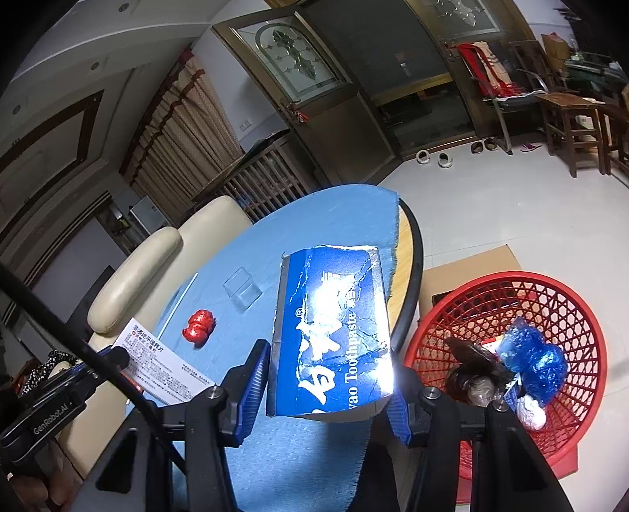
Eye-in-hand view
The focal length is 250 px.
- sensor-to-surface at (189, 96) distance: 247.3 centimeters
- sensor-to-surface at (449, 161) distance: 179.9 centimeters
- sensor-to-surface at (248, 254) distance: 66.8 centimeters
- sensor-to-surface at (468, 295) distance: 26.9 centimeters
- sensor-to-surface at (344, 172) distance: 205.7 centimeters
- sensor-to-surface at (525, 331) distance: 19.8 centimeters
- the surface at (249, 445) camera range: 20.0 centimeters
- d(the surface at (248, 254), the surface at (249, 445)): 52.3 centimeters
